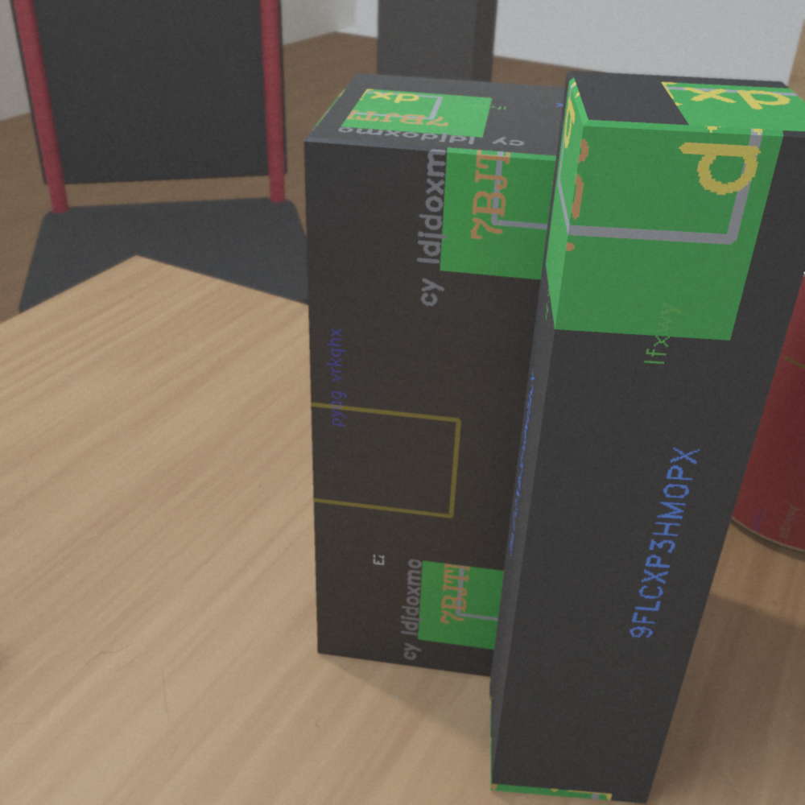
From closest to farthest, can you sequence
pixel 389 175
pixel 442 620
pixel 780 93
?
pixel 780 93, pixel 389 175, pixel 442 620

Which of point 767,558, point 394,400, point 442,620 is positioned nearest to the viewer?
point 394,400

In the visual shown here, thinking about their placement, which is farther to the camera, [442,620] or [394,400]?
[442,620]

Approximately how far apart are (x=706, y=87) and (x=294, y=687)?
203 millimetres

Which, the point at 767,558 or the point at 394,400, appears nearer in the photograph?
the point at 394,400

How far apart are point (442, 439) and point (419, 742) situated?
93 mm

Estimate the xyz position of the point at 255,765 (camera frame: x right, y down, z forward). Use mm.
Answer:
(-41, 102, 258)

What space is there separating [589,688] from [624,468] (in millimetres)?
68

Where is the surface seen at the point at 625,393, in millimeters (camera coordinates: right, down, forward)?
(44, -2, 180)

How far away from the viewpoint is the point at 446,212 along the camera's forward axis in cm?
20.6

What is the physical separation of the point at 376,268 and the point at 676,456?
0.264ft

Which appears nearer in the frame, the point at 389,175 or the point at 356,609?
the point at 389,175

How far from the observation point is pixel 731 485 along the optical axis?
0.190 metres

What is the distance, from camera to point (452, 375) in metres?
0.228

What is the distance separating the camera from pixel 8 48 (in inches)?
137.39

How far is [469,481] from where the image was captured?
0.805 feet

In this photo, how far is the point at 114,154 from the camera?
1.577m

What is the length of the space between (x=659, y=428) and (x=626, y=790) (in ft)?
0.390

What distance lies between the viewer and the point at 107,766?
0.839ft

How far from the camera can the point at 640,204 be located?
0.159 m

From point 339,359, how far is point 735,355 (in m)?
0.097

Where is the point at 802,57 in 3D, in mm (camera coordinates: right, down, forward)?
(567, -488, 1296)

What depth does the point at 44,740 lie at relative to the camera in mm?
262
